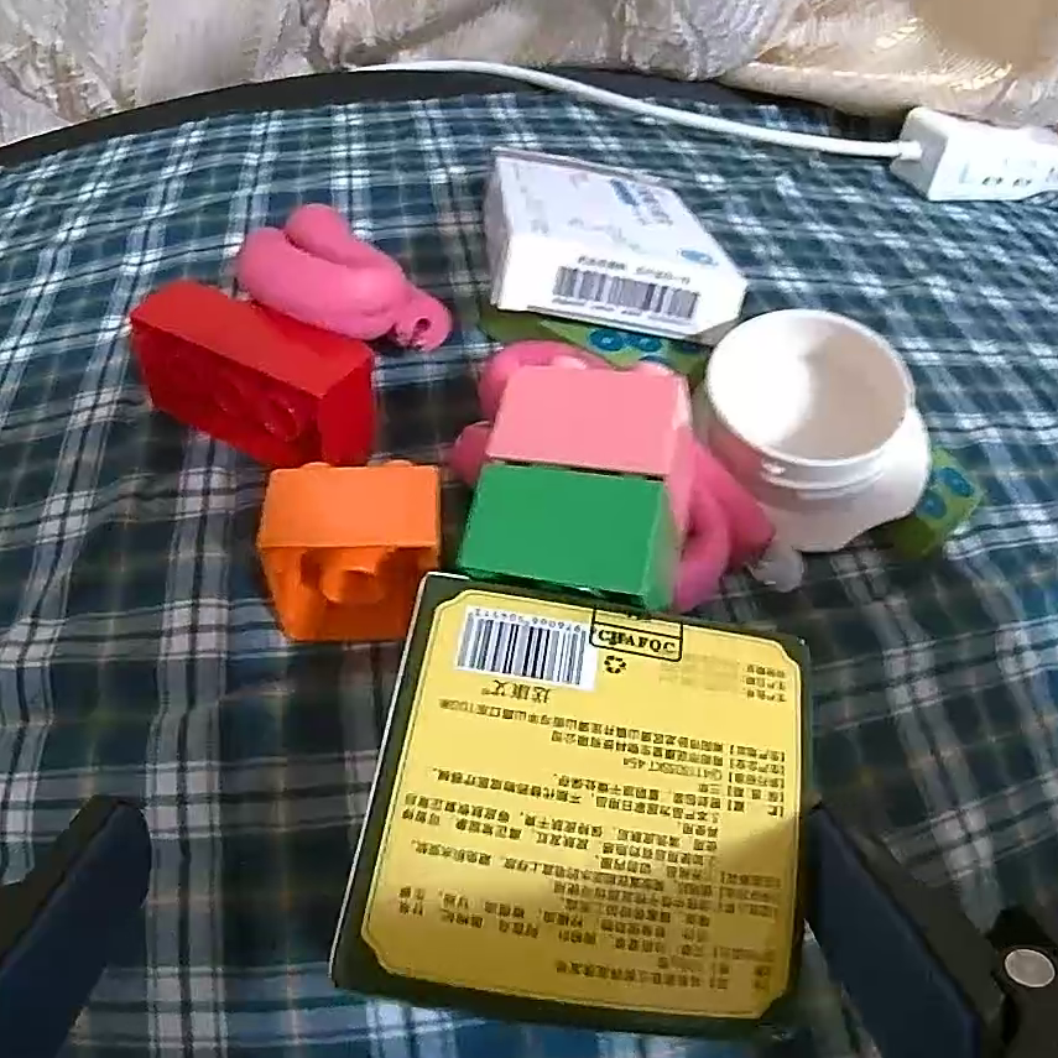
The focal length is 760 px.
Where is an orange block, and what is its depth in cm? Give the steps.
Pixel: (350, 546)
Endpoints: (258, 551), (441, 551)
Size in pixels = 441 - 258 = 183 px
True size ≈ 3.2 cm
Depth = focal length × true size / size in pixels = 760 × 3.2 / 183 = 13.3 cm
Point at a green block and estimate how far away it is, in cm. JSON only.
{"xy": [572, 532], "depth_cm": 12.1}
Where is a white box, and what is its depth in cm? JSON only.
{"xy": [609, 254], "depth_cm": 17.3}
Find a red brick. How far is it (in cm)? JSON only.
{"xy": [254, 371], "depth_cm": 15.5}
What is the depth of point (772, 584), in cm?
16.2
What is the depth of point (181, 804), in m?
0.129
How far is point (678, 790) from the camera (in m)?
0.103
